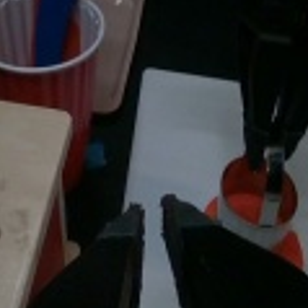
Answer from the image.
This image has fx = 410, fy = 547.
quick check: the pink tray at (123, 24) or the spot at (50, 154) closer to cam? the spot at (50, 154)
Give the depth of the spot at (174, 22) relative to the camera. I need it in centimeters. 51.5 cm
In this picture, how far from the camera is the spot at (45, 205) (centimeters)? 18.5 cm
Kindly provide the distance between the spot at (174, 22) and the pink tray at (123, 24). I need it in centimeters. 6.8 cm
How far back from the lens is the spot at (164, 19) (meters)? 0.515 m
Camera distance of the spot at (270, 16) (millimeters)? 235 mm
